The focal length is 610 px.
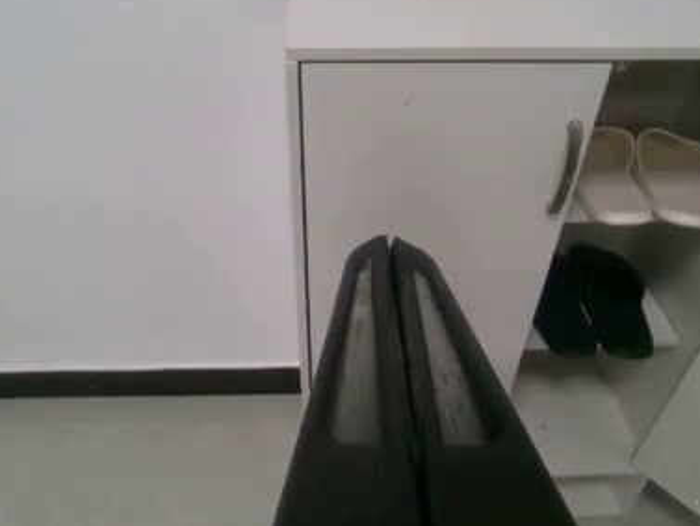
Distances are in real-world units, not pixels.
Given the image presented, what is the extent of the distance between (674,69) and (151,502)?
3.280ft

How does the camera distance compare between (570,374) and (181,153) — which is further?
(570,374)

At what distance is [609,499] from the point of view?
996 millimetres

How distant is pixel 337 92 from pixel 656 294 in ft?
2.005

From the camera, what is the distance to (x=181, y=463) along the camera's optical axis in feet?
3.373

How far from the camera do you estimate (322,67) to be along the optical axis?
0.457m

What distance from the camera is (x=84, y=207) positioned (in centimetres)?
85.6

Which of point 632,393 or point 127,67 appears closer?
point 127,67

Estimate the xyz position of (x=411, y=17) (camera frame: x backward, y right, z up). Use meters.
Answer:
(-0.500, 0.049, 0.198)

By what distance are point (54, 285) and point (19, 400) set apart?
311 mm

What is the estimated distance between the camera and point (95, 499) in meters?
0.982

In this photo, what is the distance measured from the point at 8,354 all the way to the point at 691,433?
3.538 ft

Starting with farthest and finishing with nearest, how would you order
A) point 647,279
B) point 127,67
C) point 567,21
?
point 647,279
point 127,67
point 567,21

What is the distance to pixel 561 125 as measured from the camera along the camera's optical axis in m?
0.511

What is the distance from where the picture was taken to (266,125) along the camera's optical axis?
79.0 cm

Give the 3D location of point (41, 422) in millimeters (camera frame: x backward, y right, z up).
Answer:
(-1074, -559, -290)

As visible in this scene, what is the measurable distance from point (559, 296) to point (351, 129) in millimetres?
477

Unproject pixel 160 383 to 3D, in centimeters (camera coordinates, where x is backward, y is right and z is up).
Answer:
(-109.5, -34.7, -22.2)

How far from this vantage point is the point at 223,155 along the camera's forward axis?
815 mm

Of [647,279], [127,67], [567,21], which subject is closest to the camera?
[567,21]

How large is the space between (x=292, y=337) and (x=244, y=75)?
470 mm

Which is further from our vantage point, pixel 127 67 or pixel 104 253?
pixel 104 253

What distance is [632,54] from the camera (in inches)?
18.44
